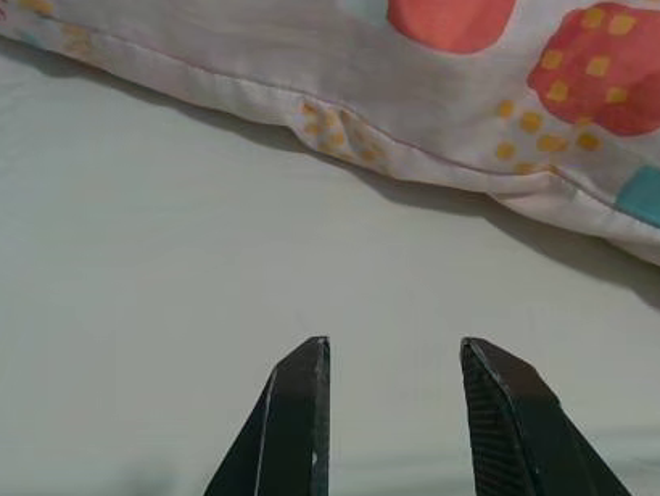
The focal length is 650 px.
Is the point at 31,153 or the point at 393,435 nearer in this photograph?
the point at 393,435

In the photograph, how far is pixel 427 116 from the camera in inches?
11.98

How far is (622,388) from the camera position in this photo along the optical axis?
0.319m

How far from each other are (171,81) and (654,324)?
0.286 m

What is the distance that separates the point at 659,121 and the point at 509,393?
23.8 cm

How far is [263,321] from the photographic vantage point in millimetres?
308

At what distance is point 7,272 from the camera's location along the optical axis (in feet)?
1.010

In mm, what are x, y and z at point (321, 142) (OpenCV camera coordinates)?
(-5, -55, 344)

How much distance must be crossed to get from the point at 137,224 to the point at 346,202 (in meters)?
0.108

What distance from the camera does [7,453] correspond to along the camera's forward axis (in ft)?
0.878

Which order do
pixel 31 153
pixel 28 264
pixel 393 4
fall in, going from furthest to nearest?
pixel 31 153, pixel 28 264, pixel 393 4

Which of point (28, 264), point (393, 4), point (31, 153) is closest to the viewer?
point (393, 4)

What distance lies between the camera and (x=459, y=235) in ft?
1.128

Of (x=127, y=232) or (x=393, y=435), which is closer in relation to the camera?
(x=393, y=435)

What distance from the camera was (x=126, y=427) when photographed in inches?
10.94

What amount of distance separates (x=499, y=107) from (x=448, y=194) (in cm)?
7.1

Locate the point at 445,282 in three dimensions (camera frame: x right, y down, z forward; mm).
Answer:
(58, 18, 329)

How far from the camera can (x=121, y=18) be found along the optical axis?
1.053 feet

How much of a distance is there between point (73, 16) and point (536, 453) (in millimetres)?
325

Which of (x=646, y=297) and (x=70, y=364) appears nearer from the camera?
(x=70, y=364)

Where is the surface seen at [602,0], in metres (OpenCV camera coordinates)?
(0.116, -0.105, 0.275)

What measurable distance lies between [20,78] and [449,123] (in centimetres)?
24.0

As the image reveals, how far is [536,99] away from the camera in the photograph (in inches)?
11.43
